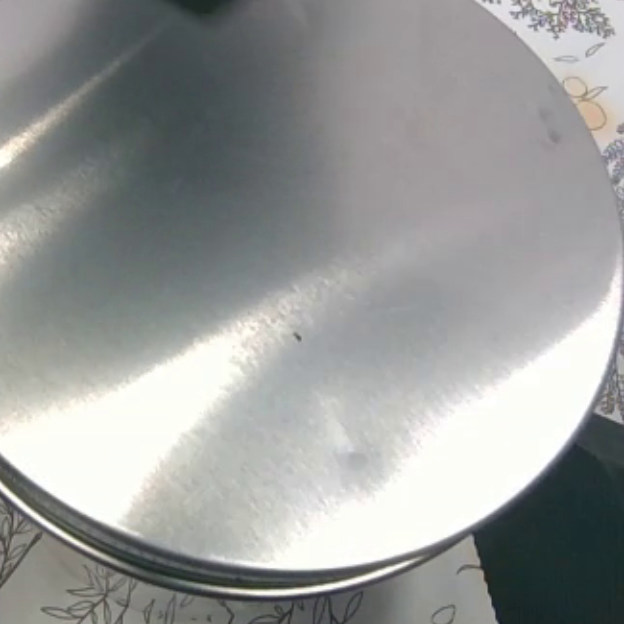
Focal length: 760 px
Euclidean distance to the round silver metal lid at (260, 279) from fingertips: 7.3 centimeters
